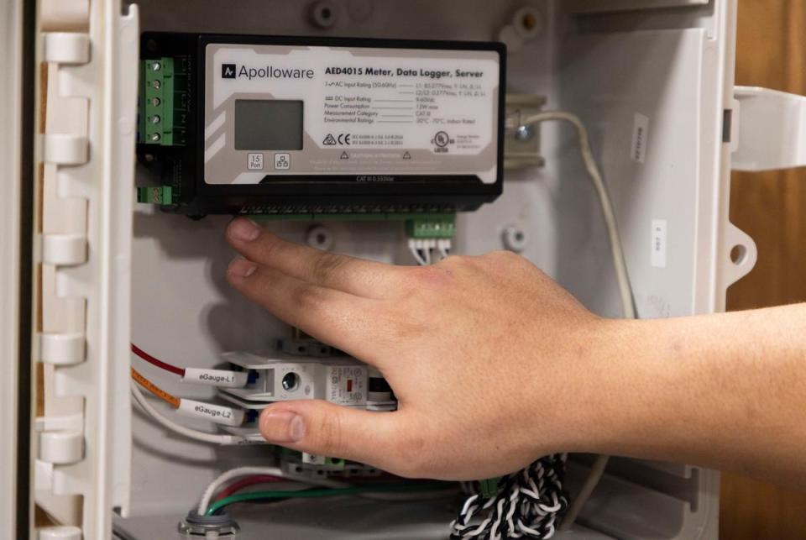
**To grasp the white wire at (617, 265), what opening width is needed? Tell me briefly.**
A grasp on the white wire at (617, 265) requires a jaw opening of about 0.005 m.

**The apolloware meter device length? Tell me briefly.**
Taking its longest dimension, the apolloware meter device measures about 0.168 m.

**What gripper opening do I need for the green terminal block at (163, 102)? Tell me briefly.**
The green terminal block at (163, 102) is approximately 0.022 m in width.

